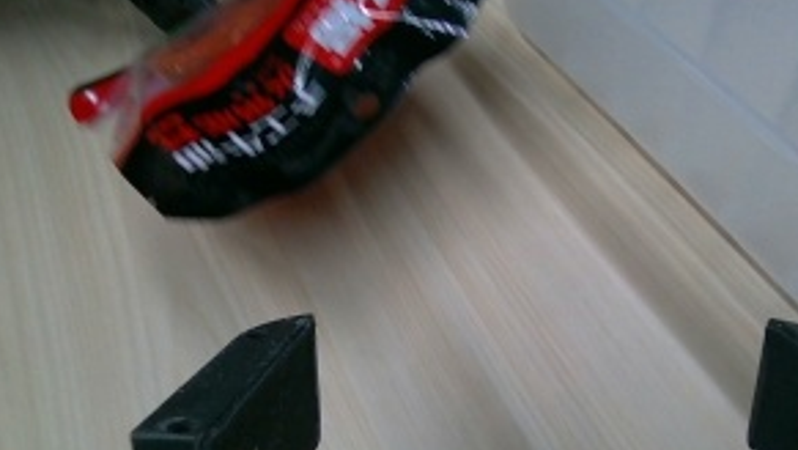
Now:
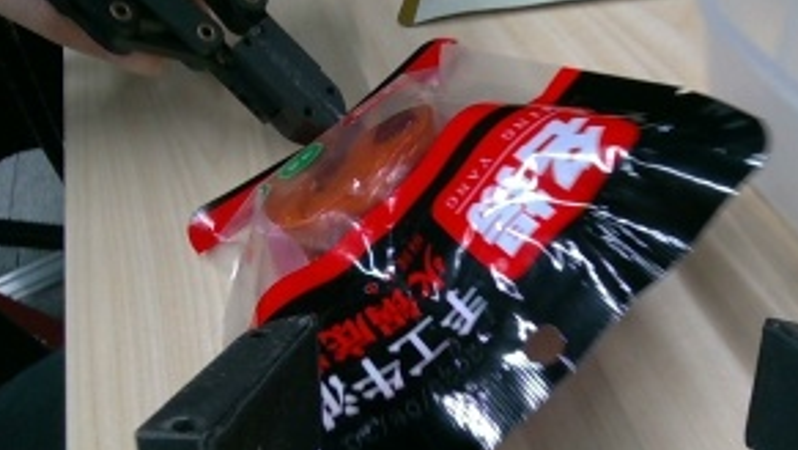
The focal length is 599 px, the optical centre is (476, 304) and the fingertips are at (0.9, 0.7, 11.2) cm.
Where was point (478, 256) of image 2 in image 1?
[318, 60]
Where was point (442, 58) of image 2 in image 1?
out of view
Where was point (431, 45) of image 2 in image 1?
out of view
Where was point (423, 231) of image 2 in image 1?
[276, 52]
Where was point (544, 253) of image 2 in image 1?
[366, 53]
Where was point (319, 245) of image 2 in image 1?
[192, 75]
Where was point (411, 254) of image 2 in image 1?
[267, 69]
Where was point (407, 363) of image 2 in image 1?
[266, 137]
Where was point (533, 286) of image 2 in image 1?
[359, 74]
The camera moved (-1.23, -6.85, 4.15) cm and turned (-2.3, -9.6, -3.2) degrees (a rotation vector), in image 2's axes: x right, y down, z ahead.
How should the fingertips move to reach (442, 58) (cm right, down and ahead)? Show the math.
In image 1: out of view, so can't triangulate
Depth by eye ≈ 19.4 cm
Right of the camera = (x - centre x) * depth / focal length = (442 - 476) * 19.4 / 599 = -1.1 cm
Down from the camera = (y - centre y) * depth / focal length = (58 - 304) * 19.4 / 599 = -8.0 cm
Offset = (right, down, depth) - fingertips = (-1.1, -8.0, 19.4) - (0.9, 0.7, 11.2) = (-2.0, -8.7, 8.2) cm
Between the fingers? no
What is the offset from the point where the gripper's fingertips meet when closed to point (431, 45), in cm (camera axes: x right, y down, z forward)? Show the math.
In image 1: out of view, so can't triangulate
Depth by eye ≈ 19.9 cm
Right of the camera = (x - centre x) * depth / focal length = (431 - 476) * 19.9 / 599 = -1.5 cm
Down from the camera = (y - centre y) * depth / focal length = (45 - 304) * 19.9 / 599 = -8.6 cm
Offset = (right, down, depth) - fingertips = (-1.5, -8.6, 19.9) - (0.9, 0.7, 11.2) = (-2.4, -9.3, 8.7) cm
Between the fingers? no
